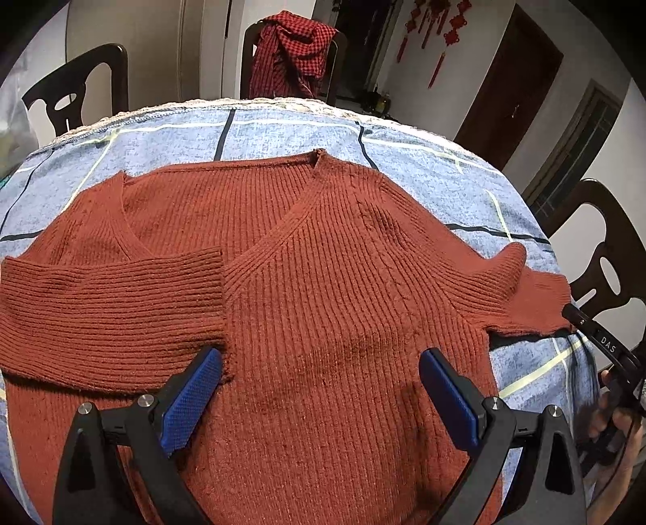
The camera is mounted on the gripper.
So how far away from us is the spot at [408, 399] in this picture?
approximately 11.3cm
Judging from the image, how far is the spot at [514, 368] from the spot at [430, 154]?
approximately 28.7cm
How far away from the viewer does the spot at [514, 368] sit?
approximately 13.7cm
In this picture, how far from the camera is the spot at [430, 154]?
approximately 29.1cm
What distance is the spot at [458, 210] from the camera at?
approximately 23.1cm
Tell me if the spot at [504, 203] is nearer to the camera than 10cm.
no
